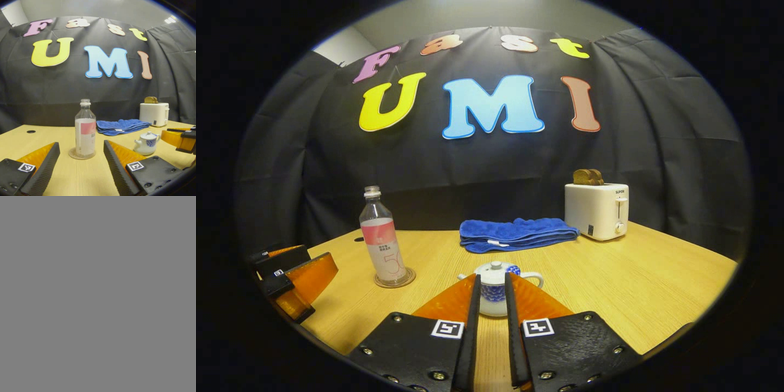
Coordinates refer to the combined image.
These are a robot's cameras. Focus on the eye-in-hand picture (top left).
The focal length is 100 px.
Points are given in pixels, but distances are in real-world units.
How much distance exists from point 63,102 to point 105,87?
31.5 centimetres

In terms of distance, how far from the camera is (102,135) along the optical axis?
48.5 centimetres

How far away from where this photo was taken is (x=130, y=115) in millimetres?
722

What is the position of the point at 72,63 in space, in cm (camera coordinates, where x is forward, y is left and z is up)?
(62.1, 17.0, 28.5)

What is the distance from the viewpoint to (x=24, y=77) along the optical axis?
1.705ft

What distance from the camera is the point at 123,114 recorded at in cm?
70.4

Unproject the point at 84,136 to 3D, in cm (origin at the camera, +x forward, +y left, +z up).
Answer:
(24.3, 3.4, -12.3)

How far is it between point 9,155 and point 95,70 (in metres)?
0.729

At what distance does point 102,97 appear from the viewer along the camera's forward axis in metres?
0.662

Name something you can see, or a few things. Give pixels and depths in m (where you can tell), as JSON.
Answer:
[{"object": "coaster", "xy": [81, 154], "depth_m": 0.245}, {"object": "water bottle", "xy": [85, 131]}]

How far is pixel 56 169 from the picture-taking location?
17.0 centimetres

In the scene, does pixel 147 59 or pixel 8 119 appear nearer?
pixel 8 119

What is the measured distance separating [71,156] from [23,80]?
0.644m

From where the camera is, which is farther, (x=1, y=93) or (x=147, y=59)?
(x=147, y=59)

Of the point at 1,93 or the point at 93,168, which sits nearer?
the point at 93,168

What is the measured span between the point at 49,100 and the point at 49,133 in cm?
24.6

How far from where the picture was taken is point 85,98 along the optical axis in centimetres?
63.2

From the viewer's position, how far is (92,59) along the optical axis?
0.658 m
